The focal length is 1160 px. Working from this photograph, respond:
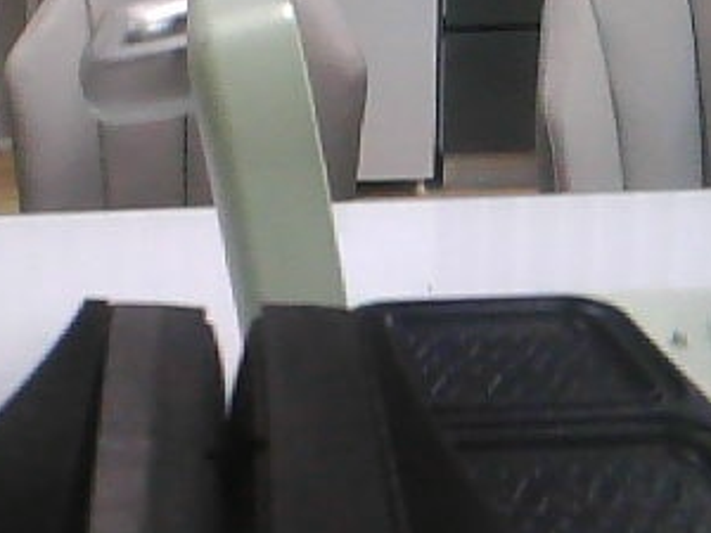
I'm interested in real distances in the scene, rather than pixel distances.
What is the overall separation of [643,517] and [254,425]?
14.71 inches

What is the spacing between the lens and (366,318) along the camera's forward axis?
115 mm

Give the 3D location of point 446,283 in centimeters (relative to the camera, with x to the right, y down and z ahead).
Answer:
(6.1, 1.0, 80.4)

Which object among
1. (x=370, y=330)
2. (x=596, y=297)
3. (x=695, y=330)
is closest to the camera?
(x=370, y=330)

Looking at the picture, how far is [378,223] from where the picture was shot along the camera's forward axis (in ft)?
3.017

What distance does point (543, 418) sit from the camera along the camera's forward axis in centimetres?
50.1

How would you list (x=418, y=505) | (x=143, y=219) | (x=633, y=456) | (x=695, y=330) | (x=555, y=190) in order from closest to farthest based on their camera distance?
(x=418, y=505)
(x=633, y=456)
(x=695, y=330)
(x=143, y=219)
(x=555, y=190)

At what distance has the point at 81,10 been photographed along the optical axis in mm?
1549

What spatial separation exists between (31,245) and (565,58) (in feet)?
2.406

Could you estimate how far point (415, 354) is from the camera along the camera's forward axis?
55.9cm

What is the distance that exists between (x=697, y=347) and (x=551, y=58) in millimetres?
857

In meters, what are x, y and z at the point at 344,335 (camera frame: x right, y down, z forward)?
(-0.001, 0.006, 0.111)

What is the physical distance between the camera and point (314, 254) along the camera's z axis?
329mm

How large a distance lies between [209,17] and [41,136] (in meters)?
1.269

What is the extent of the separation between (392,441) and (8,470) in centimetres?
3.0

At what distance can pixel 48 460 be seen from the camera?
0.087 metres

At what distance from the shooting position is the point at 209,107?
31.9 cm

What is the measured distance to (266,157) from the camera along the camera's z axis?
1.046 ft

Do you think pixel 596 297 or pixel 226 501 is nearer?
pixel 226 501

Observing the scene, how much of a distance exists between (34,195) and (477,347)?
1.106 meters

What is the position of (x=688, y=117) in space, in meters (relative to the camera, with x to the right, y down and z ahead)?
(0.409, -0.187, 1.481)

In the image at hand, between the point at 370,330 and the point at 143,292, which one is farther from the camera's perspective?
the point at 143,292

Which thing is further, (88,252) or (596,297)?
(88,252)
